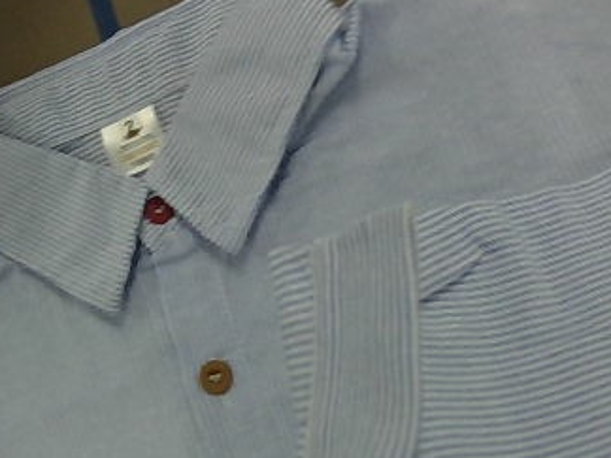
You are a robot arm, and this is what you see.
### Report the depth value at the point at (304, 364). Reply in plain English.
The photo places the point at (304, 364) at a depth of 24.8cm.

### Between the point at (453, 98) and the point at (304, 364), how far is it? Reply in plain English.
The 3D distance between the point at (304, 364) and the point at (453, 98) comes to 12.6cm.

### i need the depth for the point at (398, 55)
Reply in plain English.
The distance between the lens and the point at (398, 55) is 33.2cm.

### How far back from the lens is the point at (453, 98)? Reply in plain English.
Measured from the camera, the point at (453, 98) is 32.4cm away.

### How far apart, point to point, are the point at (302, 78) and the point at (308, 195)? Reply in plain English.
The Euclidean distance from the point at (302, 78) to the point at (308, 195) measures 4.4cm.

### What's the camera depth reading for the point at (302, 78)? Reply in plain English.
Along the camera's viewing axis, the point at (302, 78) is 33.0cm out.

